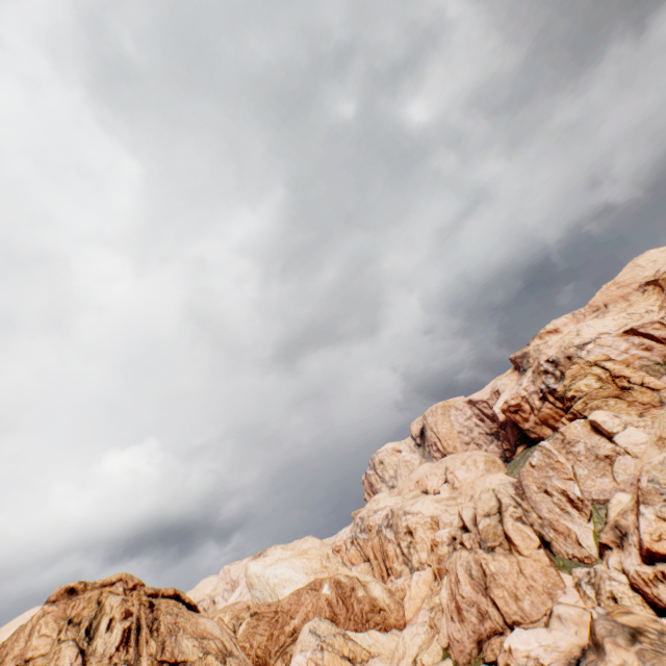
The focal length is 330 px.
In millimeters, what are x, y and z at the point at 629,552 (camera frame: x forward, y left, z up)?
(21547, -19157, -14174)

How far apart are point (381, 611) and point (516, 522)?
34.9 meters

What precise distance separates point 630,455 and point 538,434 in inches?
2383

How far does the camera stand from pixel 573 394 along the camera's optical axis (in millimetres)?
32594

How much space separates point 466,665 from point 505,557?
29.5ft

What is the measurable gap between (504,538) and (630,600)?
9.37 m

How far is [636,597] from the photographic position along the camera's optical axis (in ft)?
65.4

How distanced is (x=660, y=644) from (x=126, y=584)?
5128 cm

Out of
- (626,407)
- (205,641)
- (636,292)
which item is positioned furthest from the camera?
(636,292)

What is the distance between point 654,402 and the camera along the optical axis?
28.5 metres

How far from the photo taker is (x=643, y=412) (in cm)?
2870

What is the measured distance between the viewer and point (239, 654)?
1618 inches

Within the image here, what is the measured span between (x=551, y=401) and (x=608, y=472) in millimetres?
55851

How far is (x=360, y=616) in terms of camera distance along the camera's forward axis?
47.2m

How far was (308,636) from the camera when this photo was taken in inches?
1604

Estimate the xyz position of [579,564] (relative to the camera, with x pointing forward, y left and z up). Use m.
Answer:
(24.97, -18.45, -17.36)

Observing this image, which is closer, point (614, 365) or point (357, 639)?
point (614, 365)

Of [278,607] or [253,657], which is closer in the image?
[253,657]

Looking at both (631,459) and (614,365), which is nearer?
(631,459)

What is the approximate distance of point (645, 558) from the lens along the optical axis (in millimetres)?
20062

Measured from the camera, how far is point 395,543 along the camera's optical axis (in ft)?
234

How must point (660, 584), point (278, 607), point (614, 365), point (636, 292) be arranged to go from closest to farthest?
point (660, 584)
point (614, 365)
point (278, 607)
point (636, 292)

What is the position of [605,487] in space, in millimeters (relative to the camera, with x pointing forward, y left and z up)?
(26609, -21745, -12348)
